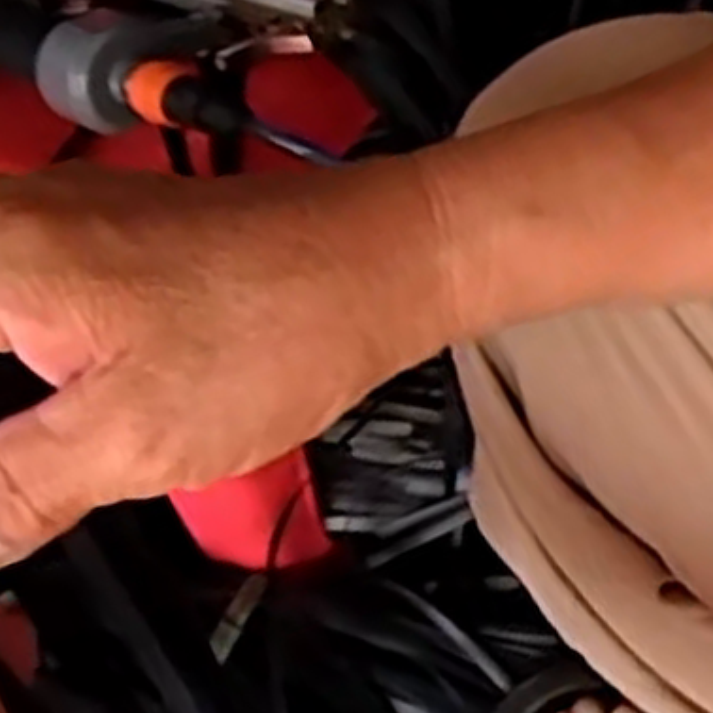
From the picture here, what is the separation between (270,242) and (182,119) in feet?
1.046

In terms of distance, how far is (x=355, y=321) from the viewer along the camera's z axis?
0.259 m

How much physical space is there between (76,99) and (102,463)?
37.7cm

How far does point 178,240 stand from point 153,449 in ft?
0.132

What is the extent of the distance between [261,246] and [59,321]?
0.041 meters

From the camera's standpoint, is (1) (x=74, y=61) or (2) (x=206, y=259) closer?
(2) (x=206, y=259)

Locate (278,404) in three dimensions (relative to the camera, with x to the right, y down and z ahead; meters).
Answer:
(-0.015, 0.009, 0.259)

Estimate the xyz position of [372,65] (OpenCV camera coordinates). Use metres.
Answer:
(0.008, -0.148, 0.659)

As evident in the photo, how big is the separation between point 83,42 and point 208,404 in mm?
376

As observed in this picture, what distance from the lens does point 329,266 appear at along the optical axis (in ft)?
0.840

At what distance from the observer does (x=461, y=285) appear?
26.8 cm

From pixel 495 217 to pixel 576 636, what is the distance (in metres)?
0.247

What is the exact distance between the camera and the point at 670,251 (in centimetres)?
28.3

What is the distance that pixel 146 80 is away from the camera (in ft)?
1.865

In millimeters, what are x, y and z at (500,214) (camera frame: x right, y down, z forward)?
(30, -29, 268)

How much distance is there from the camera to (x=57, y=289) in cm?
25.0

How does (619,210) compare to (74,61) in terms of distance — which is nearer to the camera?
(619,210)

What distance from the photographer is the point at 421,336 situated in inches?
10.58

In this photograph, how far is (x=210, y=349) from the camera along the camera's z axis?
0.831 feet

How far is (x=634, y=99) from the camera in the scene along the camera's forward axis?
0.293 metres

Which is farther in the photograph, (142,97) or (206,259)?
(142,97)
